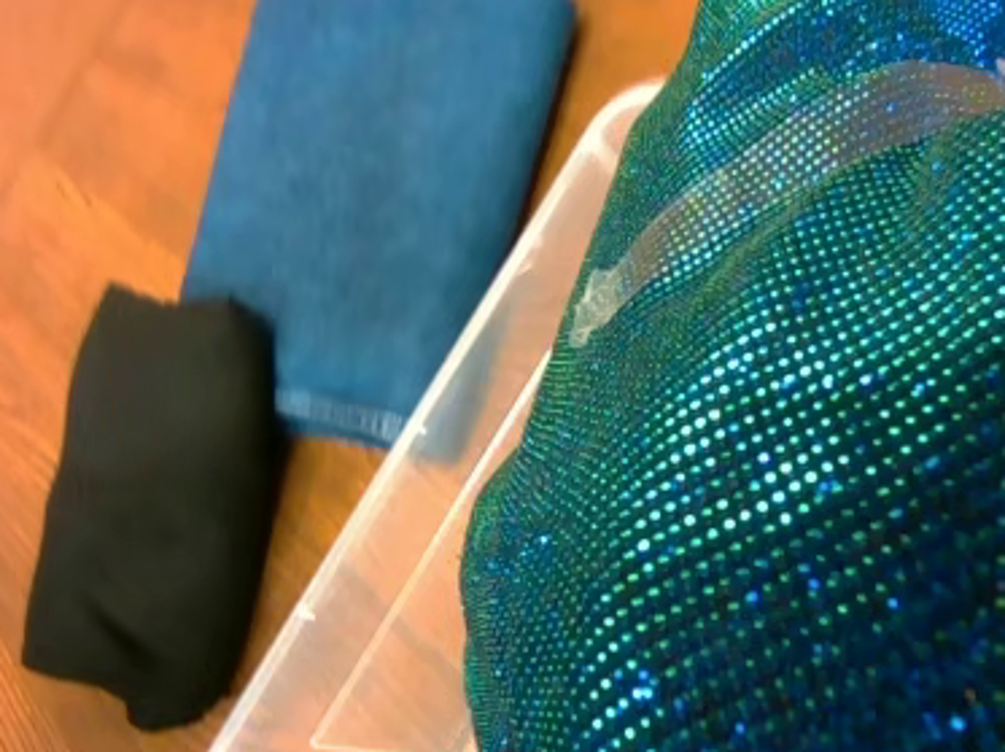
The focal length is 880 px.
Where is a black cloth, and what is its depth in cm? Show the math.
Location: (171, 454)
Edge pixels: (124, 700), (198, 302)
Span in pixels = √((198 - 124)² + (700 - 302)²) = 405 px
Physical span ≈ 22.8 cm
Depth = focal length · physical span / span in pixels = 880 · 22.8 / 405 = 49.5 cm
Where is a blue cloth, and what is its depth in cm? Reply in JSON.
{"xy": [405, 66], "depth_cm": 49.0}
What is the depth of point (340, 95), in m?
0.513
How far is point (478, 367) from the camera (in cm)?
32.4
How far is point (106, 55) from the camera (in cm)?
74.0
